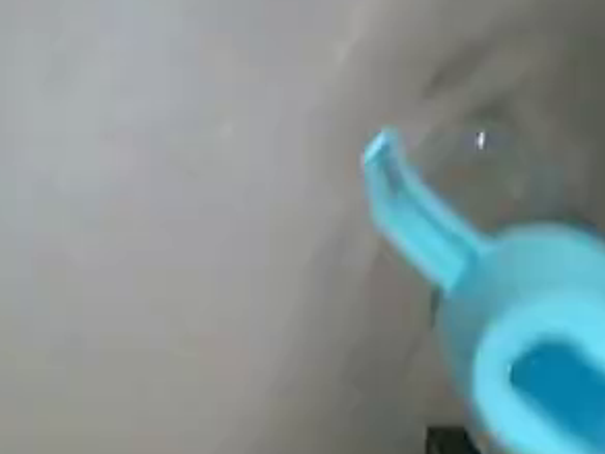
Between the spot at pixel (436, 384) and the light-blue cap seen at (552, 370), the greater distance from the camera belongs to the spot at pixel (436, 384).
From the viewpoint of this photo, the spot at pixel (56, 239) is 45 cm away.
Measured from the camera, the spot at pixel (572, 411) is 26 cm away.
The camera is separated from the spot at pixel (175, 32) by 41 cm.
